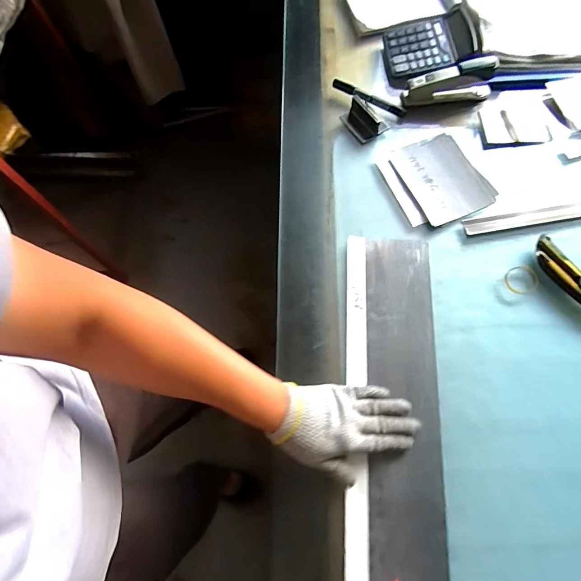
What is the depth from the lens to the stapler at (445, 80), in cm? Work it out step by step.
Opposite edges: (400, 95), (490, 88)
Actual size across the line of sight ≈ 15.3 cm
Size in pixels = √((490 - 400)² + (95 - 88)²) = 90 px
Focal length ≈ 360 px
Depth = focal length · actual size / size in pixels = 360 · 15.3 / 90 = 61.2 cm
